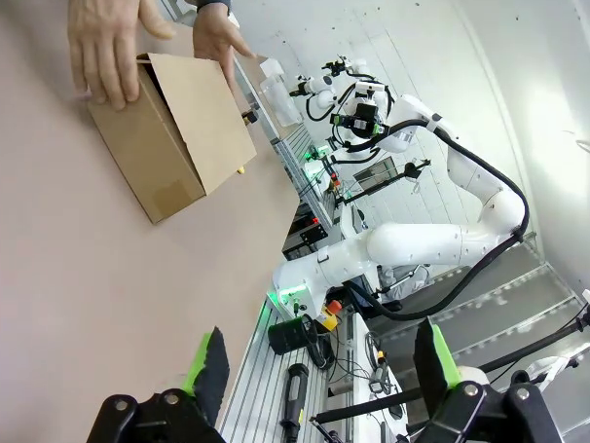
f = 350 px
Depth estimate for the spot at (424, 83), please. Report lengths in inches.
Answer:
about 117.1 inches
Depth estimate for the spot at (204, 387), please. Report lengths in inches.
Answer:
about 4.3 inches
Depth estimate for the spot at (470, 101), please. Report lengths in inches.
Answer:
about 116.0 inches
Depth estimate for the spot at (86, 48), please. Report lengths in inches.
Answer:
about 11.7 inches
Depth estimate for the spot at (291, 351), please. Report lengths in inches.
Answer:
about 35.3 inches
